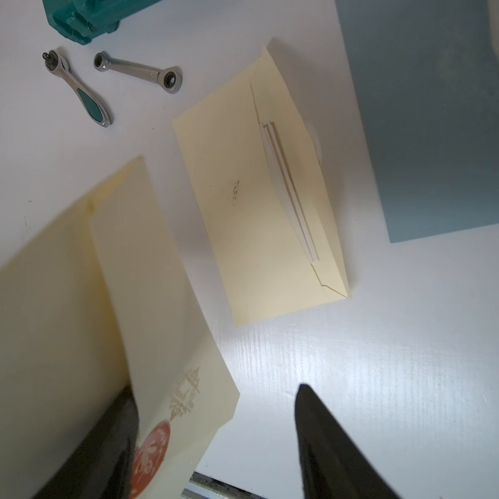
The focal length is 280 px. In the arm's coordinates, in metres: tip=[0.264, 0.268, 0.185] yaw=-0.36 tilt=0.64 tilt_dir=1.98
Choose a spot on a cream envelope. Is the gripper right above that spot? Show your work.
Cream envelope: at (243, 137)
Where the gripper would land: (305, 302)
Error right in the picture ≈ -0.060 m
Error up in the picture ≈ 0.145 m
Picture right, in the arm's axes = (cos(yaw), sin(yaw)) = (cos(-0.36), sin(-0.36)) = (0.936, -0.352)
Picture up, in the arm's axes = (-sin(yaw), cos(yaw)) = (0.352, 0.936)
Move = error right × picture right + error up × picture up = -0.060 × (0.936, -0.352) + 0.145 × (0.352, 0.936) = (-0.005, 0.157) m
Target = tip + move = (0.264, 0.268) + (-0.005, 0.157) = (0.259, 0.425) m
Length of the move = √((-0.005)² + 0.157²) = 0.157 m
Lined up (within 0.02 m)? 0.157 ≥ 0.02, so no
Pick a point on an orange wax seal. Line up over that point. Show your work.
Orange wax seal: at (149, 456)
Where the gripper would land: (305, 302)
Error right in the picture ≈ -0.027 m
Error up in the picture ≈ -0.026 m
Picture right, in the arm's axes = (cos(yaw), sin(yaw)) = (cos(-0.36), sin(-0.36)) = (0.936, -0.352)
Picture up, in the arm's axes = (-sin(yaw), cos(yaw)) = (0.352, 0.936)
Move = error right × picture right + error up × picture up = -0.027 × (0.936, -0.352) + (-0.026) × (0.352, 0.936) = (-0.034, -0.015) m
Target = tip + move = (0.264, 0.268) + (-0.034, -0.015) = (0.230, 0.253) m
Length of the move = √((-0.034)² + (-0.015)²) = 0.037 m
Lined up before moving (within 0.02 m)? 0.037 ≥ 0.02, so no
